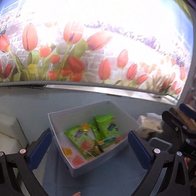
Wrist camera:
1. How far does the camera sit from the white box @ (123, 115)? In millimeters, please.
Maybe 388 mm.
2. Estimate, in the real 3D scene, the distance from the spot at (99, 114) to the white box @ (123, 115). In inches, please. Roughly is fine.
roughly 5 in
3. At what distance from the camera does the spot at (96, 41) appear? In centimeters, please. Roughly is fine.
Approximately 34 cm.
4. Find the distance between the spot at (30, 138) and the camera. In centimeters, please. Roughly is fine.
61 cm.
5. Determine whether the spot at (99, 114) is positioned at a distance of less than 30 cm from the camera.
No.
